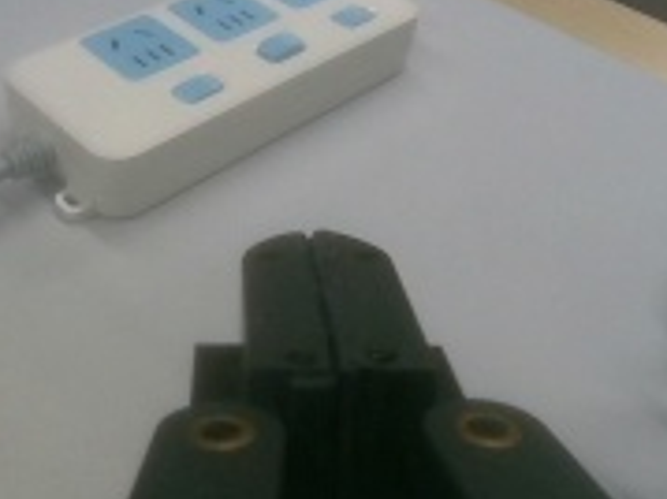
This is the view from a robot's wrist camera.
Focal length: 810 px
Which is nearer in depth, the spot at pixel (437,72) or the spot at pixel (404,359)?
spot at pixel (404,359)
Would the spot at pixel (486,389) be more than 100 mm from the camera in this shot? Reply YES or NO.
YES
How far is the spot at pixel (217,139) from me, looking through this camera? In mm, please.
284
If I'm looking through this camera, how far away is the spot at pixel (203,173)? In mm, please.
288
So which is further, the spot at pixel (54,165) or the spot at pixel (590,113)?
spot at pixel (590,113)
